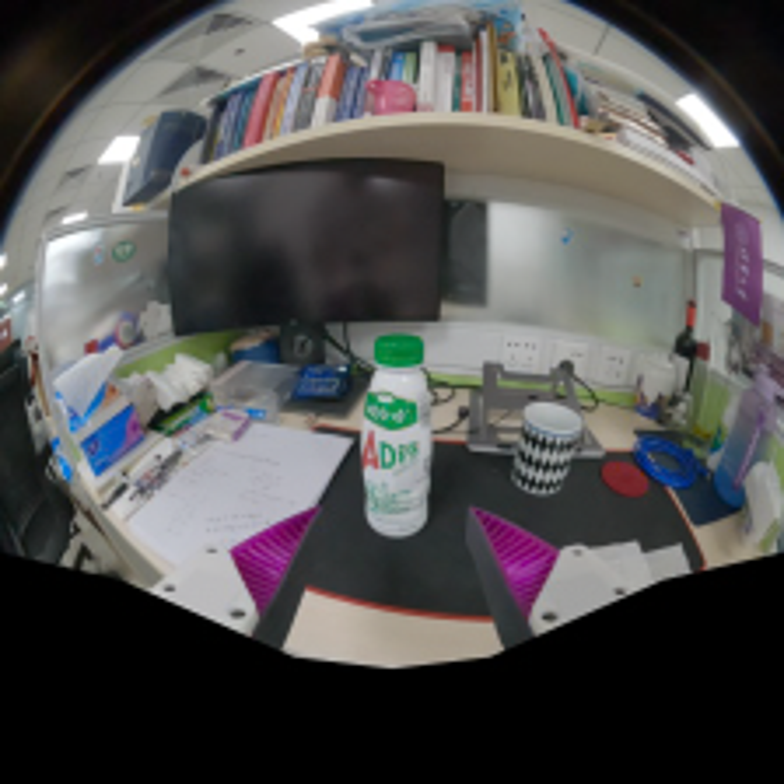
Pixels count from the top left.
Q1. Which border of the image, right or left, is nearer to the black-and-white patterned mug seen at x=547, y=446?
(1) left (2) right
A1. (2)

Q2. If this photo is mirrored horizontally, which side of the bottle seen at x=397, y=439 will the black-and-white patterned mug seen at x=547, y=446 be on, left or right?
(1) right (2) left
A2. (2)

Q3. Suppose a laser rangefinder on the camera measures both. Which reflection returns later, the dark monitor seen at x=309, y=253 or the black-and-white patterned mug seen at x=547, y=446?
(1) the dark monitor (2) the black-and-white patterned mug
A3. (1)

